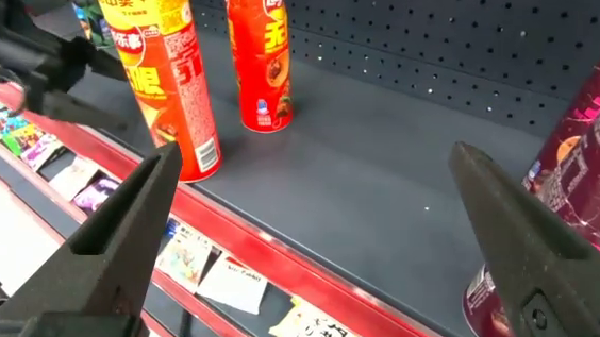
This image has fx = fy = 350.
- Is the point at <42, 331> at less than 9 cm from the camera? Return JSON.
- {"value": true}
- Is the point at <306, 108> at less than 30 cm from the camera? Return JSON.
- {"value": false}
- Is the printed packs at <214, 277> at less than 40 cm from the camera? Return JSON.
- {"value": false}
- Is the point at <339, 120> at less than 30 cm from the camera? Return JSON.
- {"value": false}
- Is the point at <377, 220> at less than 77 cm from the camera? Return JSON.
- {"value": true}
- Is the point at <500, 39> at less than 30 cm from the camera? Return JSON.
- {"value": false}
